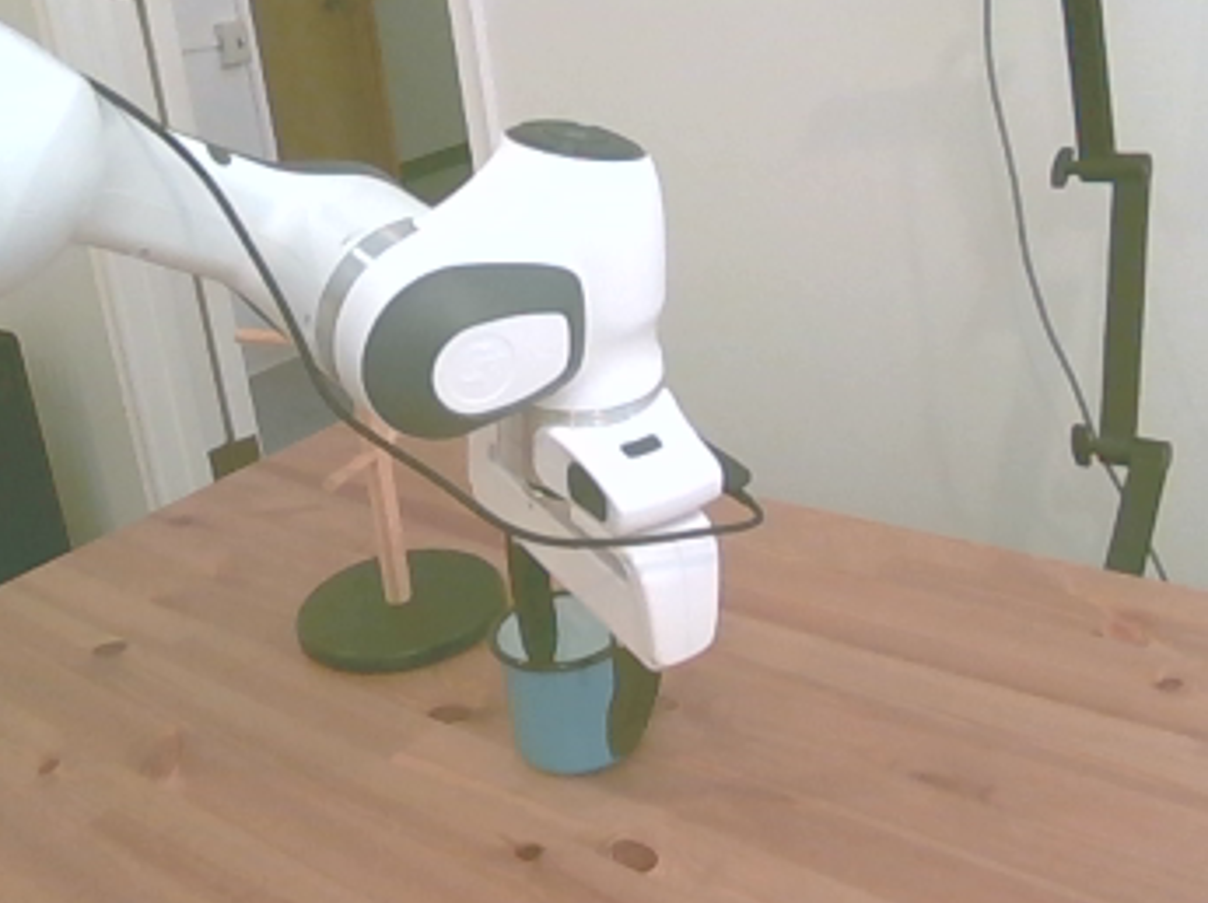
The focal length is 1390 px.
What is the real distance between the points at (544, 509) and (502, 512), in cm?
5.4
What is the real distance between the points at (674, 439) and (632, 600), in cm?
8.2
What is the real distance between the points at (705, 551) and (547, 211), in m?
0.18
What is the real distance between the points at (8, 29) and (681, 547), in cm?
37.6
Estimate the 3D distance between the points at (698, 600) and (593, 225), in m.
0.19
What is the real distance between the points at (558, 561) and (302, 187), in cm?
24.3
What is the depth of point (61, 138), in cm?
48.1
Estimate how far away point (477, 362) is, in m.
0.60
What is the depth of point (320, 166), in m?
0.70
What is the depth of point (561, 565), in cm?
74.2
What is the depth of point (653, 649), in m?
0.67
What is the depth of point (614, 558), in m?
0.70
